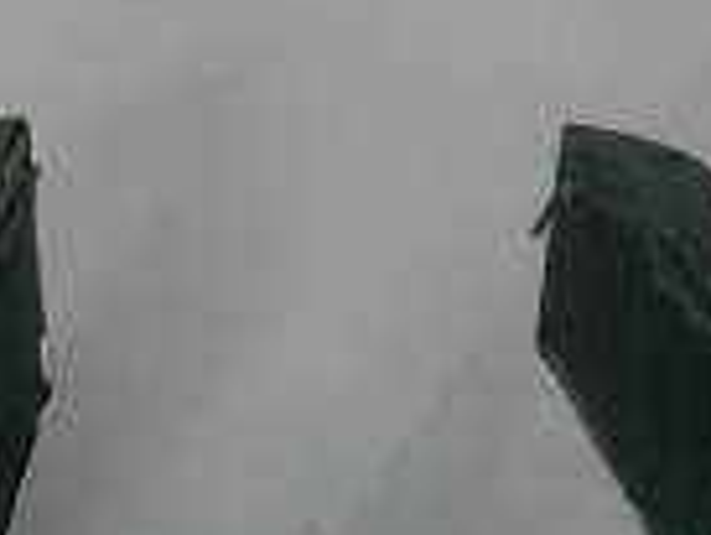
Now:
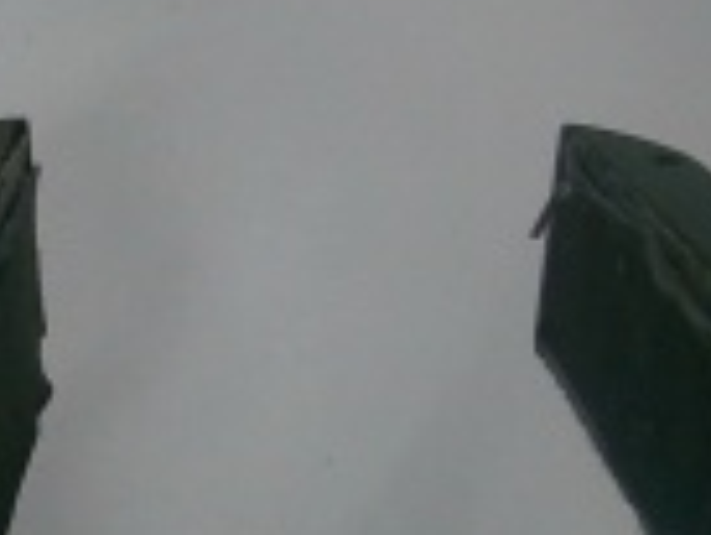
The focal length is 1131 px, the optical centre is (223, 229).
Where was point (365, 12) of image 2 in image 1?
out of view
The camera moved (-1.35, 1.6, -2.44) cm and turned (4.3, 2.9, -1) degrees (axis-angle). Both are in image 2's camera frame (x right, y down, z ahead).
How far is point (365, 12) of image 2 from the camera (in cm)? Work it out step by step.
In image 1: out of view, so can't triangulate
Depth ≈ 19.8 cm
